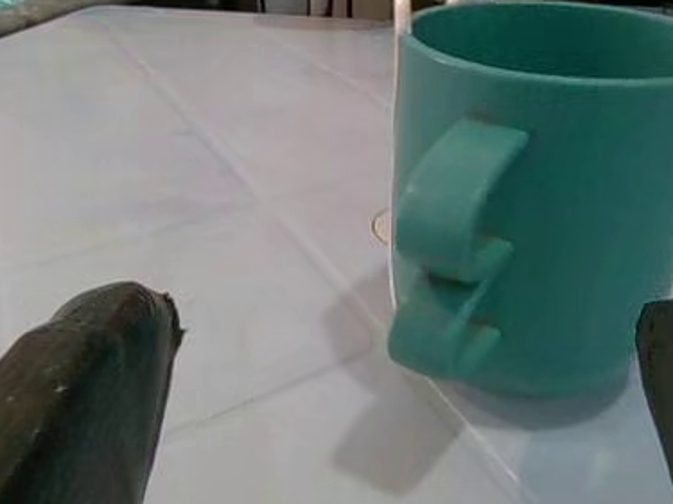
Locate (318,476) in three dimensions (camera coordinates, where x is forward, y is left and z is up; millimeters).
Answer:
(178, 4, -56)

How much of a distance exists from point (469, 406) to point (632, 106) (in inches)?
3.74

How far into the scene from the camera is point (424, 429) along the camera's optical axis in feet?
0.627

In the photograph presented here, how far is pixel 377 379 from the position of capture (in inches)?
8.23

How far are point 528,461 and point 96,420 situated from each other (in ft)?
0.445

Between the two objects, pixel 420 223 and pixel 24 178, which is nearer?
pixel 420 223

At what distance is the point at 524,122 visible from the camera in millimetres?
142

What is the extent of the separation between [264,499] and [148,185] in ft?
0.630

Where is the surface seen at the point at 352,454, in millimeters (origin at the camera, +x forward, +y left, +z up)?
(183, -4, -52)

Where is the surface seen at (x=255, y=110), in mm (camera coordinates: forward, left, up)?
(417, 45, 80)

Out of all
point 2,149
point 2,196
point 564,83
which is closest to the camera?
point 564,83

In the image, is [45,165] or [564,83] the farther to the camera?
[45,165]

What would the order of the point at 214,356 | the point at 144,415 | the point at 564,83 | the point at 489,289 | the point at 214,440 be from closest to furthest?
the point at 144,415 < the point at 564,83 < the point at 489,289 < the point at 214,440 < the point at 214,356

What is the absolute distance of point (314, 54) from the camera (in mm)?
518

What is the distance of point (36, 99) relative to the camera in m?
0.434

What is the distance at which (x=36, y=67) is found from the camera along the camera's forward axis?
1.618 feet

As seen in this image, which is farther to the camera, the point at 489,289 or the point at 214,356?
the point at 214,356

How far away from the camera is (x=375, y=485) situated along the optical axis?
174 millimetres

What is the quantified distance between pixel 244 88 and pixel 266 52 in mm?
81

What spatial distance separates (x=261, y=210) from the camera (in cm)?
30.7

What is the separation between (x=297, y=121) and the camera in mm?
403

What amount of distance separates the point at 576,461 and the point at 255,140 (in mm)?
247

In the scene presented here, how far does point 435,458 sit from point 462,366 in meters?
0.042
